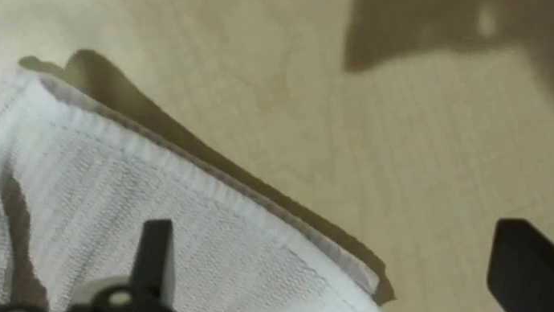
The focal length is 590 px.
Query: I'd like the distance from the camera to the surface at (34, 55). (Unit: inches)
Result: Close to 10.6 in.
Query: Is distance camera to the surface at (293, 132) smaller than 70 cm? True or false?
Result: true
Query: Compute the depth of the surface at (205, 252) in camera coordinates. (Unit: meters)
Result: Somewhere near 0.293 m.
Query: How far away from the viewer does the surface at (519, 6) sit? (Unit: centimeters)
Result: Somewhere near 29.3 cm.
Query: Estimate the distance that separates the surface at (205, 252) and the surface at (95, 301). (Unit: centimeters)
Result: Looks like 18.4 cm.
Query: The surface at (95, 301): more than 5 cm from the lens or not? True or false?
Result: true
